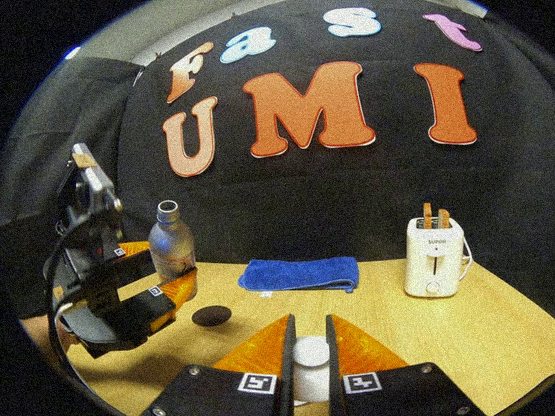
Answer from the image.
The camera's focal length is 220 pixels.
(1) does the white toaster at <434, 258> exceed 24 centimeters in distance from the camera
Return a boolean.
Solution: True
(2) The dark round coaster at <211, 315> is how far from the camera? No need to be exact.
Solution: 43 centimeters.
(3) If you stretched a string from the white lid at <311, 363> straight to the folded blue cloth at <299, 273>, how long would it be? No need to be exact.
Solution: 50 centimeters.
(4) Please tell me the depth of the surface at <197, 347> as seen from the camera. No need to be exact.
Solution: 31 centimeters.
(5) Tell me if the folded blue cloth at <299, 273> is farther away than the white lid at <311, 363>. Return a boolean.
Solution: True
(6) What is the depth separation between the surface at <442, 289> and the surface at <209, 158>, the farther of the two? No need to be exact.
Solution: 41 centimeters.
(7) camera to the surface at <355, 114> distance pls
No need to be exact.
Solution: 50 centimeters.
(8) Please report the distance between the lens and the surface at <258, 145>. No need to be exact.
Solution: 63 centimeters.
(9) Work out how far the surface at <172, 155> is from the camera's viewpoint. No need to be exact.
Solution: 80 centimeters.
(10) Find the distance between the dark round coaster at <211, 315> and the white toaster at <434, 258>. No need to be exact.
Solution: 51 centimeters.
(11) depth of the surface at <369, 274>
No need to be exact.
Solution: 52 centimeters.
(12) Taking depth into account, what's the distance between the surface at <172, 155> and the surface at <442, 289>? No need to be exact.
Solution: 101 centimeters.
